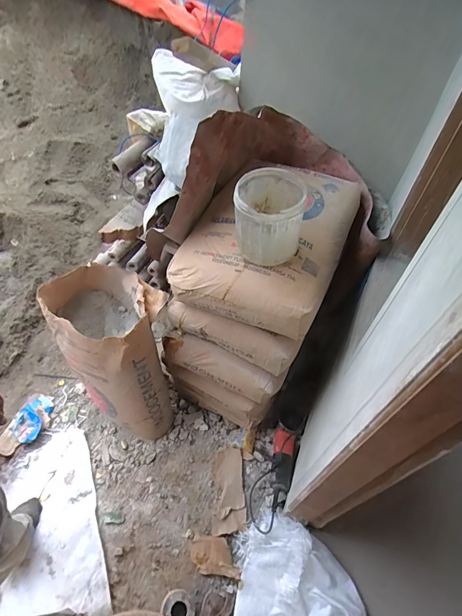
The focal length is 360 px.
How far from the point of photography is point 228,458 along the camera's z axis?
3.916ft

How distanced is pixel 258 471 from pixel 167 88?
4.107 ft

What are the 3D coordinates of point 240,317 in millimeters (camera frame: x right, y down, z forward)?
(22, 22, 830)

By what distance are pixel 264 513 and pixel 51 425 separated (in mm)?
803

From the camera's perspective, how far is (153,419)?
114.9 centimetres

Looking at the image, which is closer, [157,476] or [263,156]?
[157,476]

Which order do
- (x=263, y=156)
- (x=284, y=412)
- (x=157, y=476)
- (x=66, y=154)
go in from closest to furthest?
(x=157, y=476)
(x=263, y=156)
(x=284, y=412)
(x=66, y=154)

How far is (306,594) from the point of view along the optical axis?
0.93 meters

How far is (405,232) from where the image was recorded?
3.260 feet

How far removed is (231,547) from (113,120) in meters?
2.54

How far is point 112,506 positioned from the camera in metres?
1.09

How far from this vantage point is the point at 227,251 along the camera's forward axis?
2.747 ft

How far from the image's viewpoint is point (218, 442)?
4.027ft

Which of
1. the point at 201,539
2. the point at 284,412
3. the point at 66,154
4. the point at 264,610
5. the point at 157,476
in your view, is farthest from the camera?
the point at 66,154

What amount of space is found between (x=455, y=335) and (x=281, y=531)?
91.0 centimetres

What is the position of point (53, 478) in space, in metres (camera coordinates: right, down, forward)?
(-0.582, 0.560, 1.168)

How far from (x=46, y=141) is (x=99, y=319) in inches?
68.25

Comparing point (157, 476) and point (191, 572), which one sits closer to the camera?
point (191, 572)

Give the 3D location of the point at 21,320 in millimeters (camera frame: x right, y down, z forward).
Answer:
(-899, 53, 1530)

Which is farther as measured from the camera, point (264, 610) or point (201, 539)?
point (201, 539)

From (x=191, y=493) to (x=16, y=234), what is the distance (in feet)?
4.92

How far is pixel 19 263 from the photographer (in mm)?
1672

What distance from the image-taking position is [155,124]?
1.11 meters
